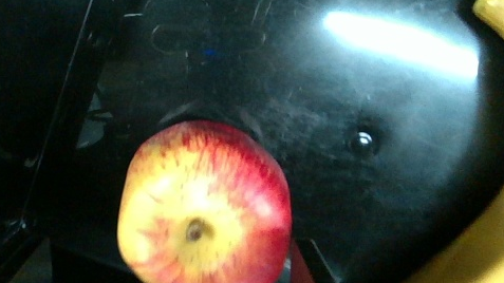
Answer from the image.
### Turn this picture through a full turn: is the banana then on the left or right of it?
Right

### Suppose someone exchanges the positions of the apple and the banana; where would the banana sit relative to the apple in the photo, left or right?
Left

